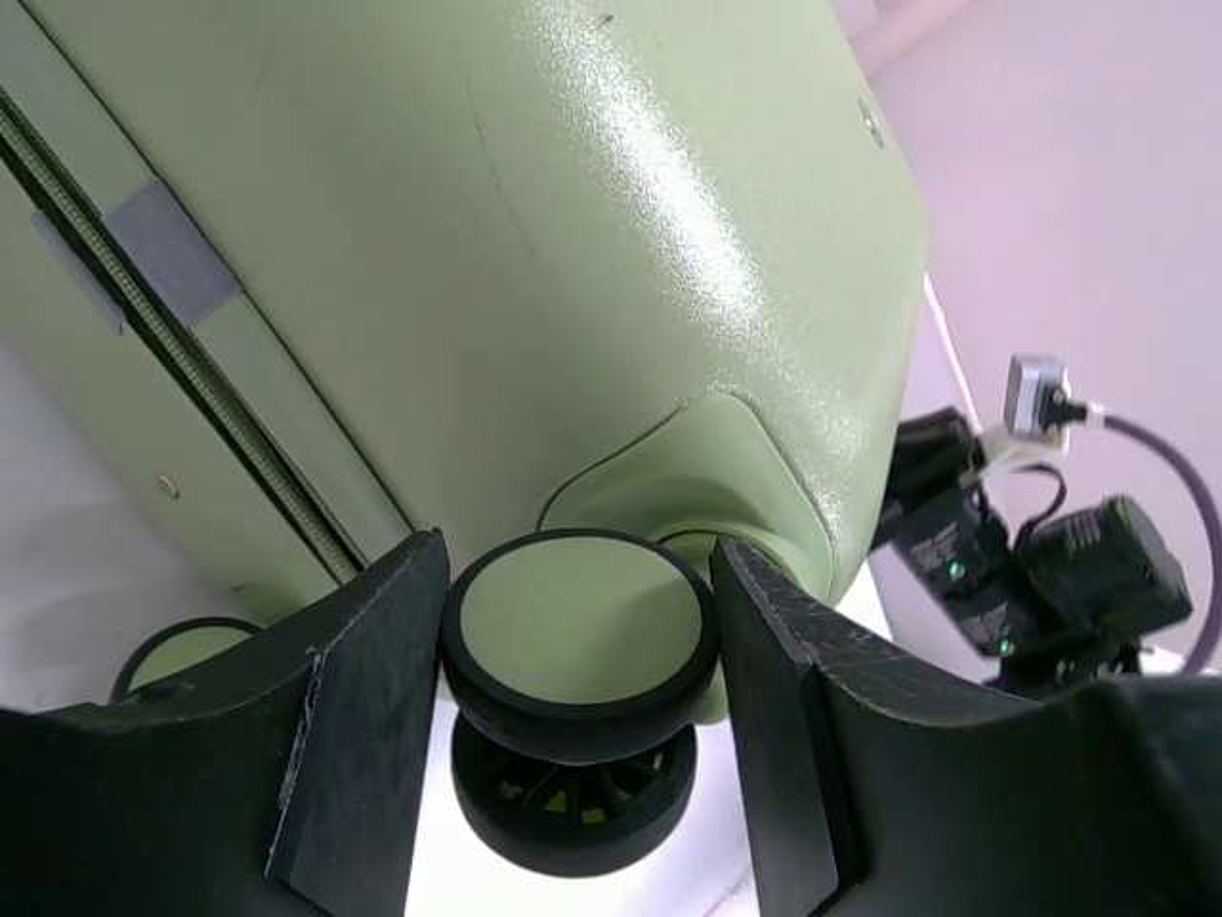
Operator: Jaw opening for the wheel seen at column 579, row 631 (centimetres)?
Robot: 4.8 centimetres
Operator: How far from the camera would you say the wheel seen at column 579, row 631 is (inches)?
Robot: 5.3 inches
